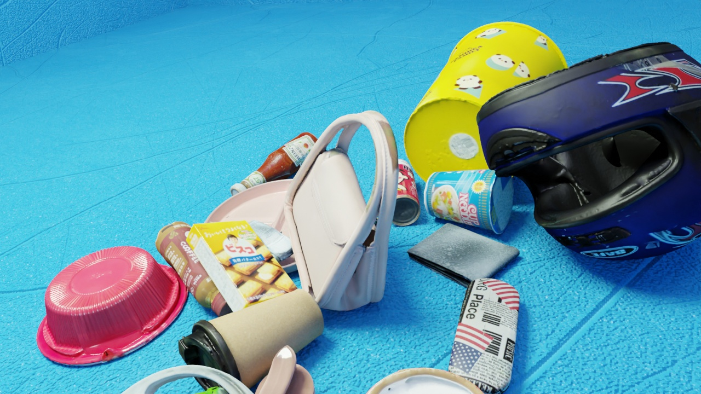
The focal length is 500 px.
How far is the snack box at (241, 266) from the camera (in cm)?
64.2
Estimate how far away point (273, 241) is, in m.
0.69
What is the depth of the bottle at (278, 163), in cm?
93.4
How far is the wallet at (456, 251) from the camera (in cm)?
69.0
